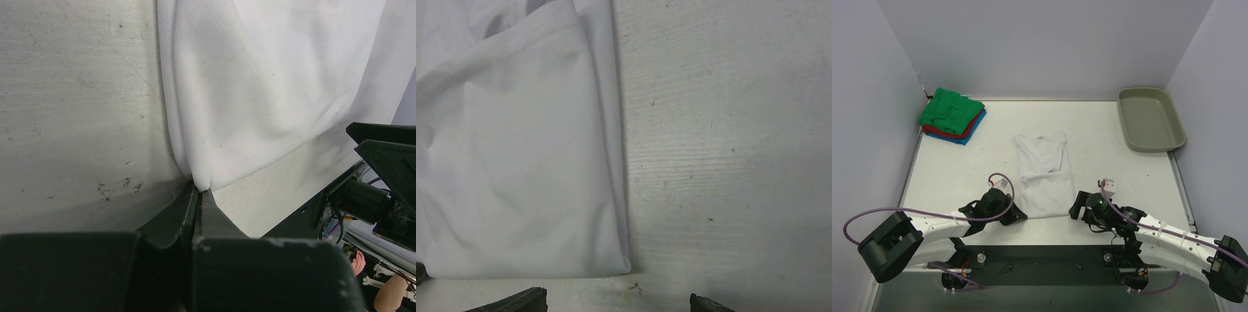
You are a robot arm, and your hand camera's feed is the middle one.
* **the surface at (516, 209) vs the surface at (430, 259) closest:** the surface at (516, 209)
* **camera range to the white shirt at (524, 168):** 20.2 cm
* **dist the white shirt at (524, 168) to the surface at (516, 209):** 3.1 cm
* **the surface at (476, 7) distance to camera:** 23.1 cm
